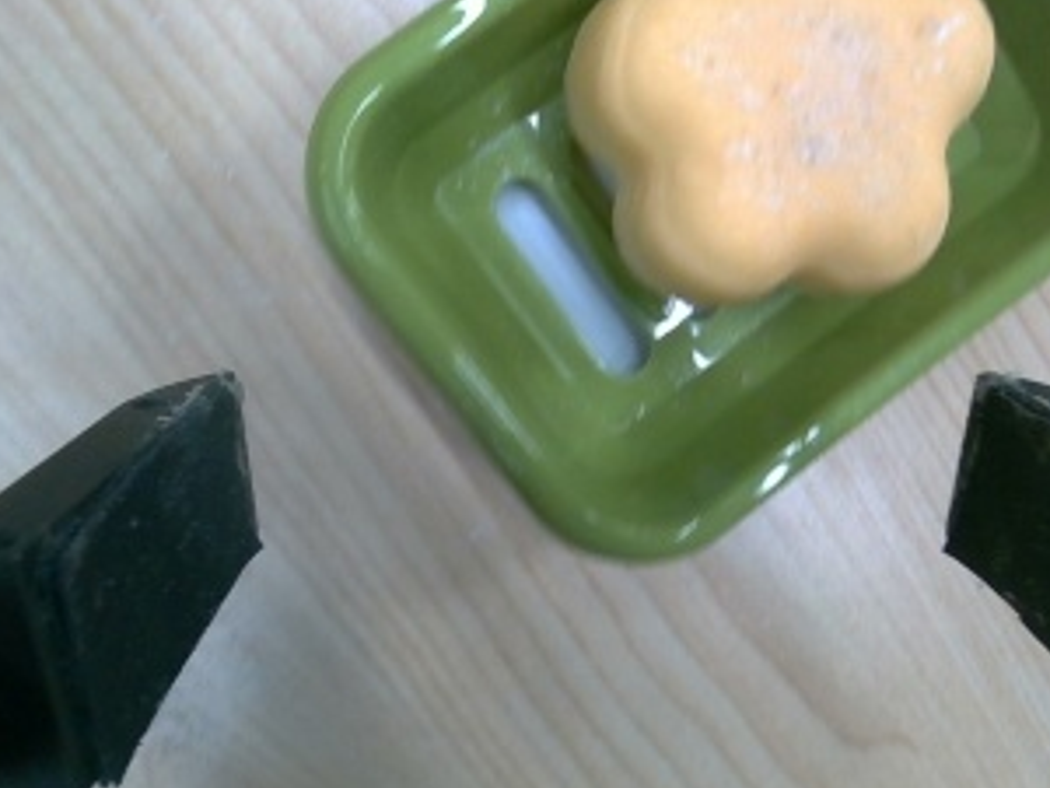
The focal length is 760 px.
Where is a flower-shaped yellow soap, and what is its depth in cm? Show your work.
Pixel: (778, 78)
Edge pixels: (575, 133), (950, 133)
Size in the image = 950 - 575 = 375 px
Physical size ~ 5.5 cm
Distance from the camera = focal length * physical size / size in the image = 760 * 5.5 / 375 = 11.1 cm
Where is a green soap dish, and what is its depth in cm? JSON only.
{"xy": [645, 450], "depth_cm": 13.3}
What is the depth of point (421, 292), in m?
0.109
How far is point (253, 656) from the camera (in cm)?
15.4
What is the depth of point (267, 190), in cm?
14.0
